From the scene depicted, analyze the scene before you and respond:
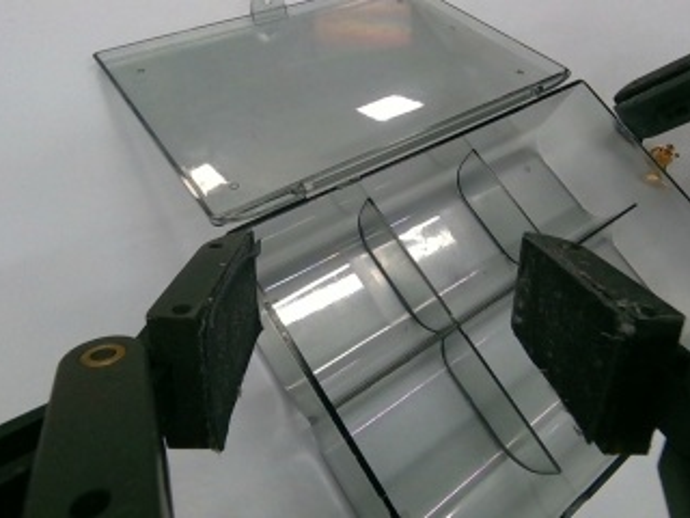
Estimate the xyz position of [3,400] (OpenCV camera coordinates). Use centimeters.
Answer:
(-11.1, 4.6, 15.0)

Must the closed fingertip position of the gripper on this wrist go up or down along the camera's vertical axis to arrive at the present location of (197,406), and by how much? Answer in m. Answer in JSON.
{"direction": "down", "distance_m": 0.021}

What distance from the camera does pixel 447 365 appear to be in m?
0.19

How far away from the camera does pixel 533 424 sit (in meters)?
0.19

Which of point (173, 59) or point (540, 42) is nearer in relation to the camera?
point (173, 59)

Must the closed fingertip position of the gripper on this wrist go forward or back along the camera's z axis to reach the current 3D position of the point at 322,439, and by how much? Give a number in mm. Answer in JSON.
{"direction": "forward", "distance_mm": 51}

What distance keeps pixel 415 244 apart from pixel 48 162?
0.16 m

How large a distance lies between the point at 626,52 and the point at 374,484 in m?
0.33

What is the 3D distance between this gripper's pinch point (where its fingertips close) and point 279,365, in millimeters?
78

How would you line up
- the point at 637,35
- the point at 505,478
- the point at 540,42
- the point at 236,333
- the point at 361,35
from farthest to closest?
1. the point at 637,35
2. the point at 540,42
3. the point at 361,35
4. the point at 505,478
5. the point at 236,333

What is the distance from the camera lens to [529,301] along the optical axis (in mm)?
100

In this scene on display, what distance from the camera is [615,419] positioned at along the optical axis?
0.07 meters

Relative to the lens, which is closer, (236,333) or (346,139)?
(236,333)

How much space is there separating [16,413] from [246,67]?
176 mm

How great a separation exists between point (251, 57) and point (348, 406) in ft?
0.57

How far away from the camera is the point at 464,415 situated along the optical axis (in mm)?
180

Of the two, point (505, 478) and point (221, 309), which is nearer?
point (221, 309)

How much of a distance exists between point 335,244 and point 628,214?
0.469 feet

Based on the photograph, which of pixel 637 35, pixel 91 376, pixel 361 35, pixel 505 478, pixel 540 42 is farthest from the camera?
pixel 637 35

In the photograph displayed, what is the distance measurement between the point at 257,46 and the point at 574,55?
20.3 centimetres

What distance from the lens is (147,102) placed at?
0.21 meters

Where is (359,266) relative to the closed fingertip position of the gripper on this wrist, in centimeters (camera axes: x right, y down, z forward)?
(-0.3, 0.1, 8.5)

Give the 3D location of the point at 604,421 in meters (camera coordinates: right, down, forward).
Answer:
(0.042, 0.026, 0.075)

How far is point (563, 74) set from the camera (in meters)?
0.22

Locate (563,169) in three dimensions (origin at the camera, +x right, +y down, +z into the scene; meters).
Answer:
(0.113, -0.046, 0.243)

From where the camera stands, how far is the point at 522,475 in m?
0.17

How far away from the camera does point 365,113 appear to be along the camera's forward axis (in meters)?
0.24
